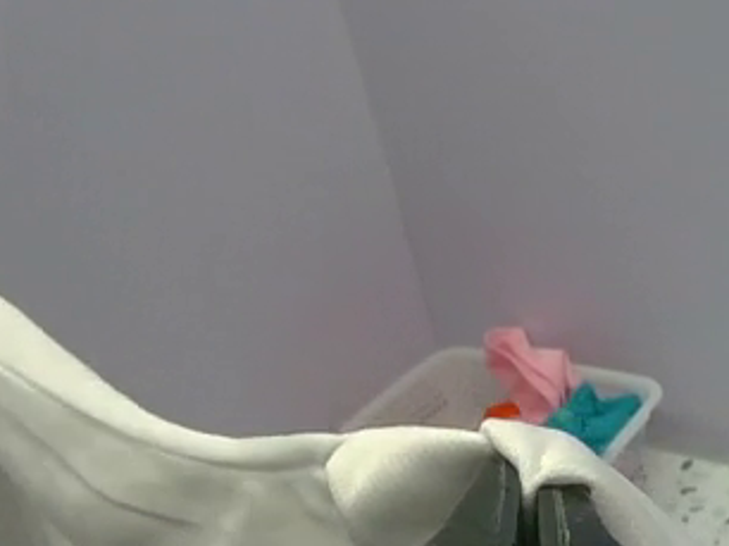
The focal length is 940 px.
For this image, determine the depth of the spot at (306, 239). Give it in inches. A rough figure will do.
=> 46
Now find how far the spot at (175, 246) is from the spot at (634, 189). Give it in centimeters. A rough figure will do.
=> 50
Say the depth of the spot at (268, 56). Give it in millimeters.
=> 1118
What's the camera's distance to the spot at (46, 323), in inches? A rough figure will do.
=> 38
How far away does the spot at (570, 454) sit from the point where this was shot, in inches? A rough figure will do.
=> 5
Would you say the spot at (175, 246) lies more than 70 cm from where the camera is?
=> yep
